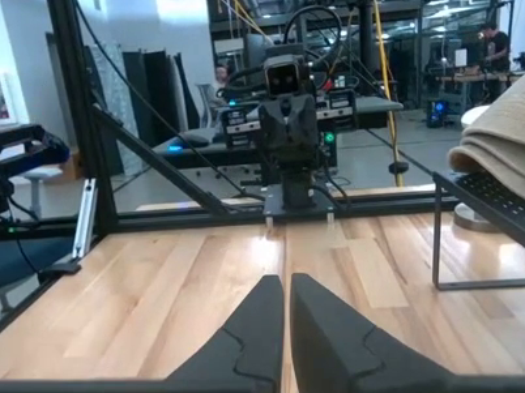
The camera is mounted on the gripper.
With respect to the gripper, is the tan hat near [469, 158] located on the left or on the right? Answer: I'd say right.
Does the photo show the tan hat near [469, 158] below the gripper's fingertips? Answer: No.
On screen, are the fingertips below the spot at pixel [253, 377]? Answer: No.
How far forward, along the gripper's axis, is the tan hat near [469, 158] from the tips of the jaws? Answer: Close to 28.7cm.
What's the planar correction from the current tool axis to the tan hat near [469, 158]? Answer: Go 19.3cm to the right and 2.7cm down.
